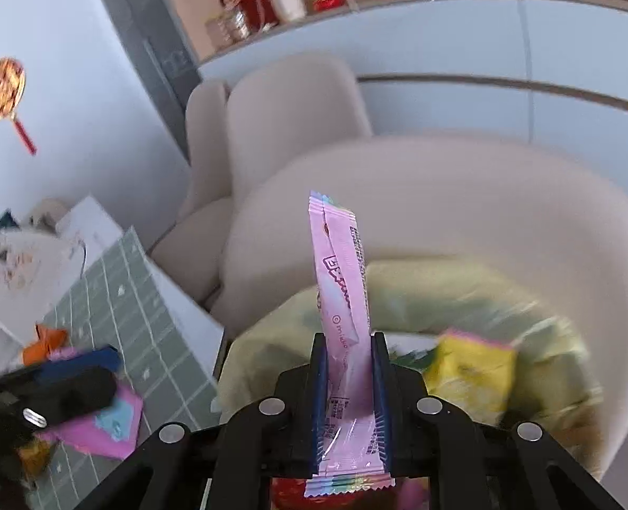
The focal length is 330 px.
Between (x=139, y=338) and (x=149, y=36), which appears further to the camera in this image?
(x=149, y=36)

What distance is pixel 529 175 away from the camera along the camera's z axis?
6.36 inches

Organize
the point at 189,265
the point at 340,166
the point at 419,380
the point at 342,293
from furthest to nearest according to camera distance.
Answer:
the point at 189,265 > the point at 340,166 > the point at 342,293 > the point at 419,380

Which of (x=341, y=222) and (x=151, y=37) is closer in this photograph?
(x=341, y=222)

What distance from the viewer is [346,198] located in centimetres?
23.0

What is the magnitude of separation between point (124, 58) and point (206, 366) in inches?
87.19

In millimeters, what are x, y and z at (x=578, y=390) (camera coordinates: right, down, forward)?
(134, 70, 117)

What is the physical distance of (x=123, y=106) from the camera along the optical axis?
1.72m

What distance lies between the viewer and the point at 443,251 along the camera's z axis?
207 mm

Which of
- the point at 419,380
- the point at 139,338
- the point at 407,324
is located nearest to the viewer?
the point at 419,380

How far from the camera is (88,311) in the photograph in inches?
17.28

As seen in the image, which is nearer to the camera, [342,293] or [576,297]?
[342,293]

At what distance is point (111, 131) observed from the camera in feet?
5.68

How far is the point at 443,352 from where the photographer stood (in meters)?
0.17

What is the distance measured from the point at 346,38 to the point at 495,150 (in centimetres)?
69.6

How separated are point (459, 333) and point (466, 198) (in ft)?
0.28

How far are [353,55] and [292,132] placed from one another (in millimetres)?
257

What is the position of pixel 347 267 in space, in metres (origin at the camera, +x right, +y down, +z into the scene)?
(0.012, 0.004, 0.117)

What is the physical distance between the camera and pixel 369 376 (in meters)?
0.10

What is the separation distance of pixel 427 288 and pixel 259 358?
119 millimetres

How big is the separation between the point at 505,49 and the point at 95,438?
32.04 inches

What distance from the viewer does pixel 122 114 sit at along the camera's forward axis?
173.7 cm

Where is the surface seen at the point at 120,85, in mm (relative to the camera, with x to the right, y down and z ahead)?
(-1280, -1091, 1647)
